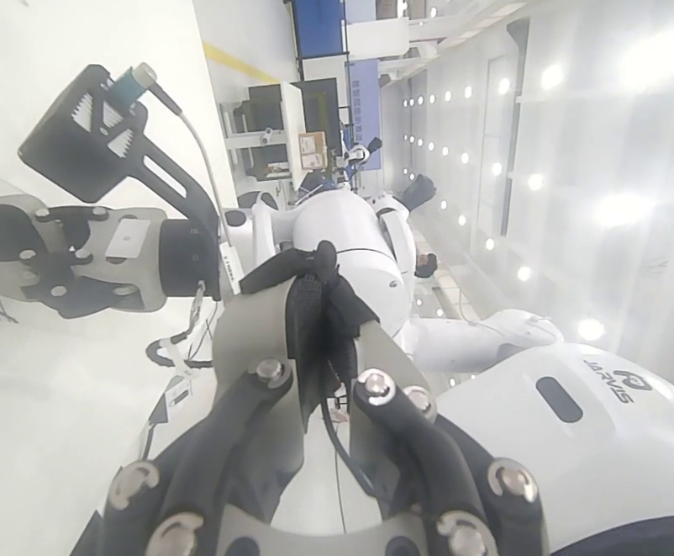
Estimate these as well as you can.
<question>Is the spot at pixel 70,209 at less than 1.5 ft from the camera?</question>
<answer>Yep</answer>
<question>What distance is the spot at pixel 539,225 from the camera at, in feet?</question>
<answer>Looks like 18.2 ft.</answer>
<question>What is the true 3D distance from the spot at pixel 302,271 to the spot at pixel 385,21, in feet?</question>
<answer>Best guess: 22.9 ft.</answer>
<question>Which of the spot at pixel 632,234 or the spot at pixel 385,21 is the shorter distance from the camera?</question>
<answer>The spot at pixel 632,234, I think.</answer>
